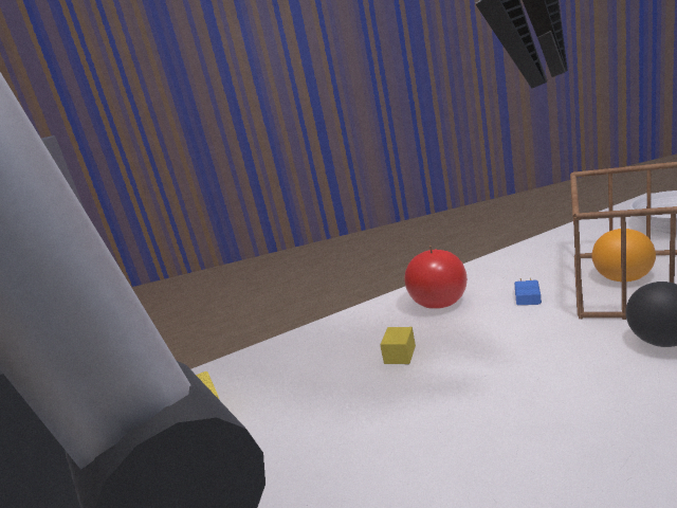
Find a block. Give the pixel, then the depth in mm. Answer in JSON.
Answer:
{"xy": [398, 345], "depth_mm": 583}

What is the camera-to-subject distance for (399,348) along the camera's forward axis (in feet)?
1.92

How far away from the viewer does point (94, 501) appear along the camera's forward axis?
0.22 metres

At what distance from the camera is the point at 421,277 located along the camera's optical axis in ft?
2.17

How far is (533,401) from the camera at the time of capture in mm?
489

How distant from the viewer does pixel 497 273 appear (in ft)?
2.49

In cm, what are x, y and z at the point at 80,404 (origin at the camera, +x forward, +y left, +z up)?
(22.1, 11.2, -6.6)

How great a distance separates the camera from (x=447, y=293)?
659 mm

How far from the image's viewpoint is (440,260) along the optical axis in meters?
0.66

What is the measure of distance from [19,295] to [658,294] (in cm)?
53.5

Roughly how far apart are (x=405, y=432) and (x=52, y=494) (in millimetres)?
298

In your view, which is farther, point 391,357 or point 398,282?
point 398,282

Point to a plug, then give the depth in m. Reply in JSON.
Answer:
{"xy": [527, 292], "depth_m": 0.655}

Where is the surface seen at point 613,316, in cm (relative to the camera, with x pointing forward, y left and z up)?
(58.6, -31.7, -7.3)

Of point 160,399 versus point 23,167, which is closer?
point 23,167

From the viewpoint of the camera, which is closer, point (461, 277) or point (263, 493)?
point (263, 493)

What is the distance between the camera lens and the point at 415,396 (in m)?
0.53

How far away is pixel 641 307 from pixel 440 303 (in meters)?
0.23

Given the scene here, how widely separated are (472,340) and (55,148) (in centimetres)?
176.5

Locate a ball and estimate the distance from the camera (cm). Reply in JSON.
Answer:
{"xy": [654, 313], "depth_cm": 49.7}
